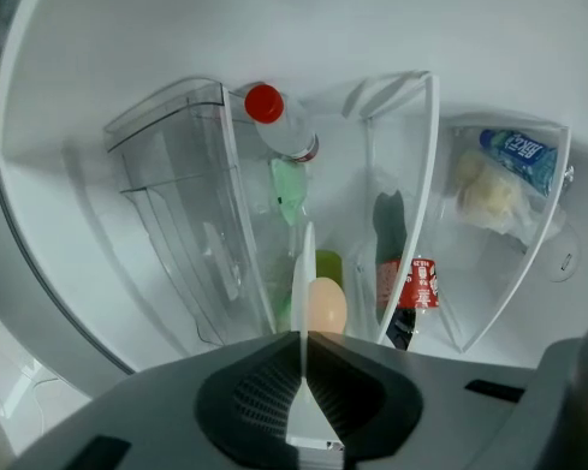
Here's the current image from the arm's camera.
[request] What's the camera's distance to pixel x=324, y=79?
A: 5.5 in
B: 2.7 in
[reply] A
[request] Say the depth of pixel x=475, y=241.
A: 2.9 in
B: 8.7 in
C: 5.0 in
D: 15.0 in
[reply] D
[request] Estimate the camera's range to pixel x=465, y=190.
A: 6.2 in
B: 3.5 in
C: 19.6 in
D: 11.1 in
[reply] D
